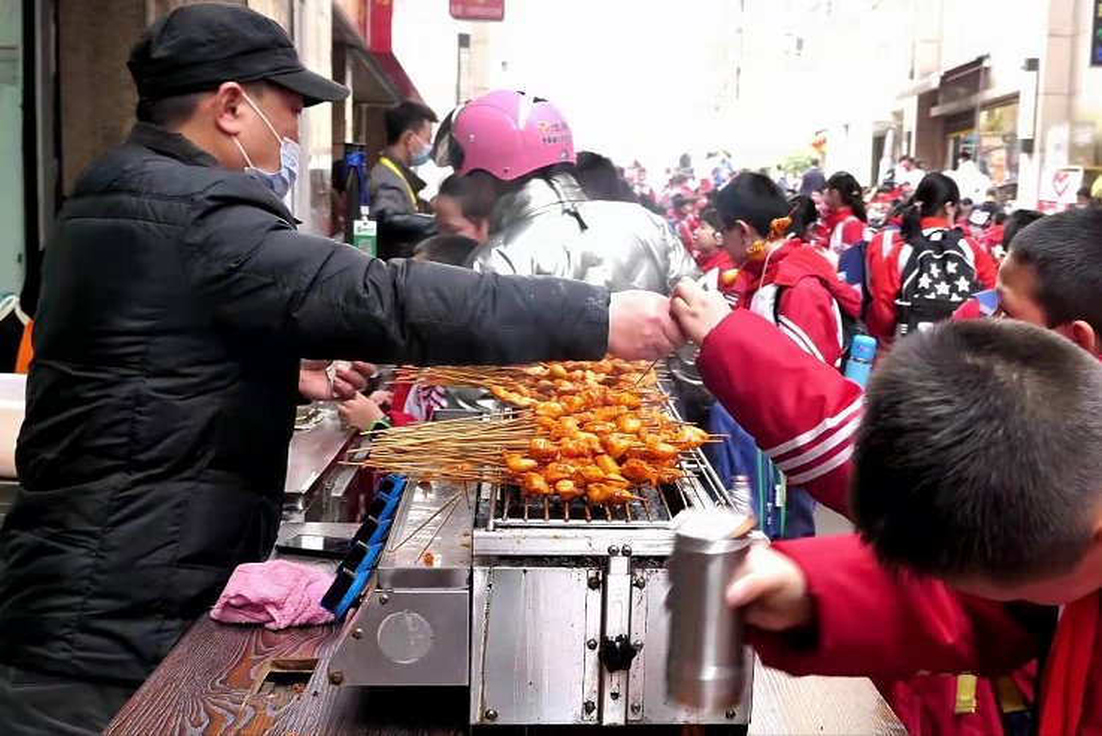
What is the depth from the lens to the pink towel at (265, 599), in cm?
263.5
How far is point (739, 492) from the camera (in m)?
2.332
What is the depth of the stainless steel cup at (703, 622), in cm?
140.5
